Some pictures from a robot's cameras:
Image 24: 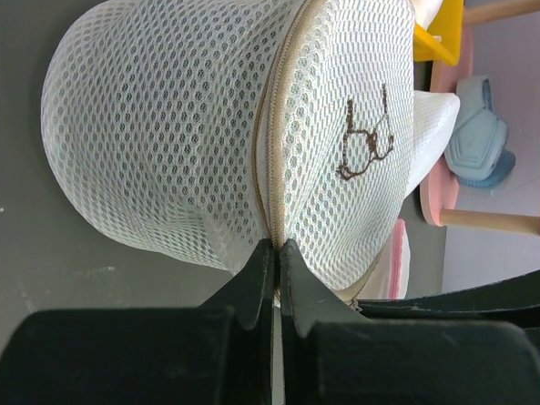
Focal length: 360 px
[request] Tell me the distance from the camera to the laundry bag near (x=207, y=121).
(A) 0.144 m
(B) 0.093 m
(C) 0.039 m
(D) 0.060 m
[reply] A
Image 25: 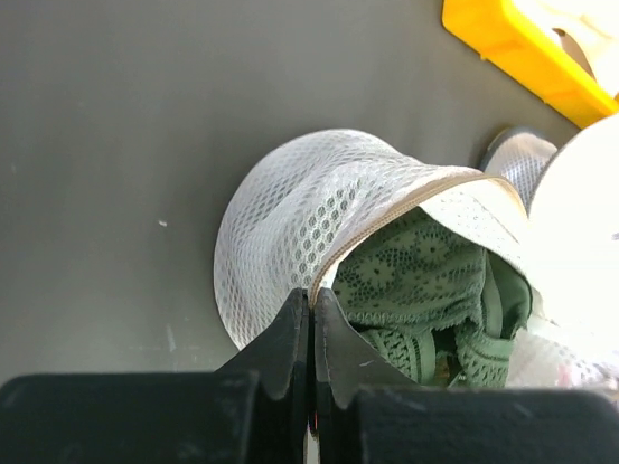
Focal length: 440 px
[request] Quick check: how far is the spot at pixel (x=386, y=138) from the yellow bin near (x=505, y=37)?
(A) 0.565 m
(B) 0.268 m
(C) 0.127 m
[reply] C
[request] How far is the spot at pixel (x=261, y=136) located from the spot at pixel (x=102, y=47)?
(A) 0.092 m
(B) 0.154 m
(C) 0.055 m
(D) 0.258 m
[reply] A
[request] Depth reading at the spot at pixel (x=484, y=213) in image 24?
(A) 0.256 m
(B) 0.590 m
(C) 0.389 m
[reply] B
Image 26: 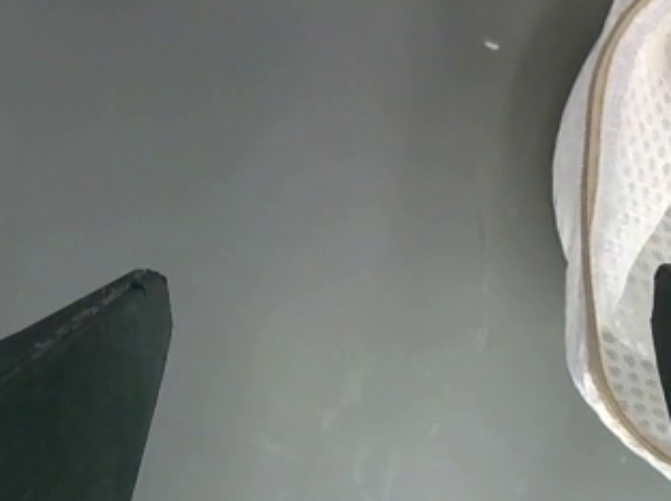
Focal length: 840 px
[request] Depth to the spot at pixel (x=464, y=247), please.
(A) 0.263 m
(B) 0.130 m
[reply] A
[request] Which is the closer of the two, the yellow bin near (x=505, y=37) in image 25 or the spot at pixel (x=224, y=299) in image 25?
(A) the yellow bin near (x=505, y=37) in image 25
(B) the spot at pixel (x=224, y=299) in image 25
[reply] B
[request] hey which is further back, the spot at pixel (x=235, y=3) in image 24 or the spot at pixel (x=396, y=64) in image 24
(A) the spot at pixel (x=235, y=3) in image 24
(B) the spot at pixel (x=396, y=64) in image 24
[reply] B
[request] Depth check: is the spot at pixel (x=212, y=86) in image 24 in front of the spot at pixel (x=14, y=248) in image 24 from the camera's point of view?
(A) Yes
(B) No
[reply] A
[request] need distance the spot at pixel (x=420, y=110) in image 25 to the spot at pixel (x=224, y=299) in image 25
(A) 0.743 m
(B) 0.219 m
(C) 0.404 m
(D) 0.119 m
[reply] B
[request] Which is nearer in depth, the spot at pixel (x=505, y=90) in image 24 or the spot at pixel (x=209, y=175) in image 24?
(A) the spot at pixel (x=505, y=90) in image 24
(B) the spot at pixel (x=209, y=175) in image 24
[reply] B
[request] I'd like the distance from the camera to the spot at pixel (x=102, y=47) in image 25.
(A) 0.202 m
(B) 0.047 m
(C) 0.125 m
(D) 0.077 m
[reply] A
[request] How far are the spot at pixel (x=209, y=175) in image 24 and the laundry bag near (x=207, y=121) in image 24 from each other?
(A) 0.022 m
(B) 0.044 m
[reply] A
